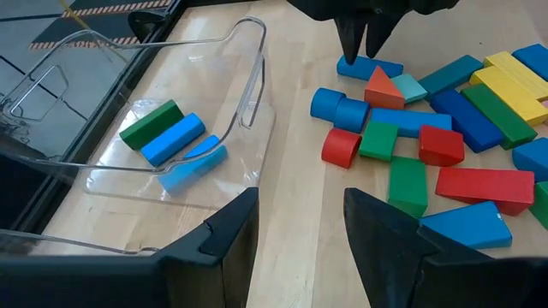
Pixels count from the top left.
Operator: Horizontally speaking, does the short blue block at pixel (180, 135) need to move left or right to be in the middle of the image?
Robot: right
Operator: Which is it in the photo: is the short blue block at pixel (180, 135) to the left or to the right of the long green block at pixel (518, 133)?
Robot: left
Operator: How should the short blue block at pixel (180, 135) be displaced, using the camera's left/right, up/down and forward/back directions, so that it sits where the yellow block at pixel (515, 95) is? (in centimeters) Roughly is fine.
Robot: right: 34 cm / up: 4 cm / back: 5 cm
